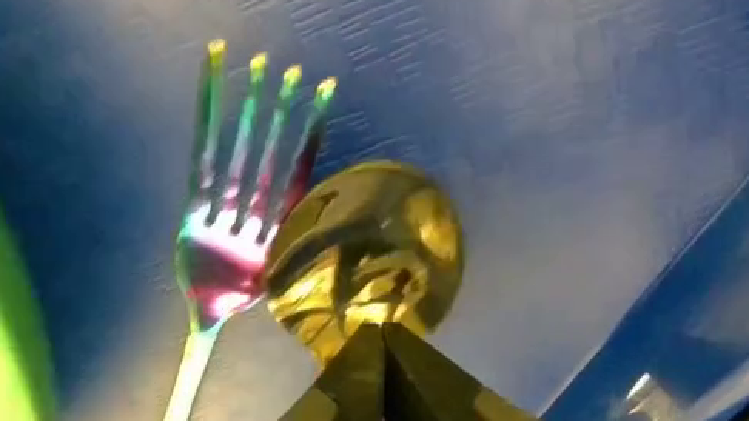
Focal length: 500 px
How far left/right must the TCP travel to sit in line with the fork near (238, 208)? 3 cm left
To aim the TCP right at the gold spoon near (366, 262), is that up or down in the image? up
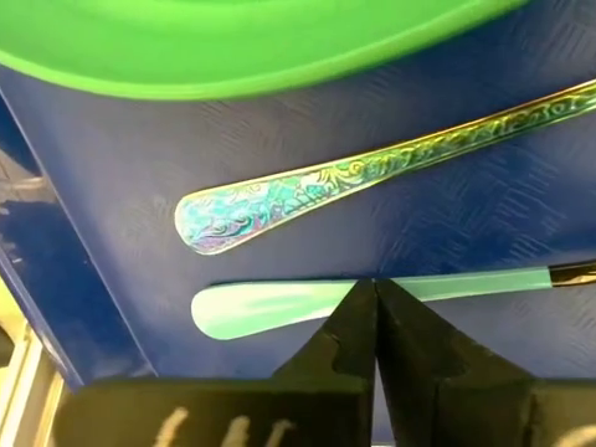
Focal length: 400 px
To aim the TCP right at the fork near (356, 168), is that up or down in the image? up
